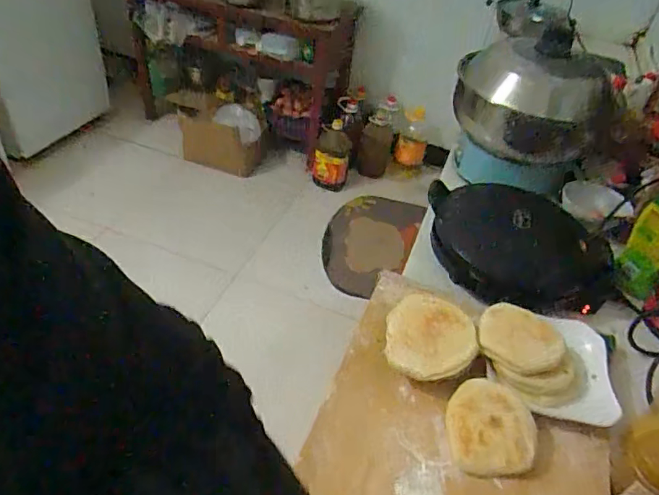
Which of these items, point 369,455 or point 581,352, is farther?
point 581,352

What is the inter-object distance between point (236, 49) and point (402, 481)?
77.84 inches

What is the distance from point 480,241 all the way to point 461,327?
25.2 centimetres

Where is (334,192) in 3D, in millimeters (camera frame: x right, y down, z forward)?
(23, -275, 2476)

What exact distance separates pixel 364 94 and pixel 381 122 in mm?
156

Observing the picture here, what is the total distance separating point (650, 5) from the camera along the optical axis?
208.5 centimetres

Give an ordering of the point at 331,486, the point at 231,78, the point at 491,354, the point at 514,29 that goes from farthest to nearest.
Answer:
the point at 231,78, the point at 514,29, the point at 491,354, the point at 331,486

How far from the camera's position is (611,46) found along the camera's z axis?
7.461ft

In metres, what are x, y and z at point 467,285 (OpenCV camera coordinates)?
(0.251, 0.069, 0.909)

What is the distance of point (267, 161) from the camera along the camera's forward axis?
8.287 ft

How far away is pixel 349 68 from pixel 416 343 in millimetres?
1762

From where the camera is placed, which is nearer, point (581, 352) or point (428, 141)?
point (581, 352)

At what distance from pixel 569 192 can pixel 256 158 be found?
1.72 metres

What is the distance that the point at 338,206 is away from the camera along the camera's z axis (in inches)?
95.95

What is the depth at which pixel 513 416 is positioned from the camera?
2.049ft

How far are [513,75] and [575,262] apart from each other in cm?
41.0

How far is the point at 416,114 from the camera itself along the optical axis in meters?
2.33

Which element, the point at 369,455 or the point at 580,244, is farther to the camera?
the point at 580,244

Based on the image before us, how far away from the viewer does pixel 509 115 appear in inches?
41.54

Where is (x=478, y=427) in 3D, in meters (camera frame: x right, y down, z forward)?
(0.188, 0.227, 0.628)

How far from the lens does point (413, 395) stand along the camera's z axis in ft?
2.23

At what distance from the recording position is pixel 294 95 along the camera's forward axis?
2.36 metres

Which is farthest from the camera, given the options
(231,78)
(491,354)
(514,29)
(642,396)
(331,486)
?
(231,78)
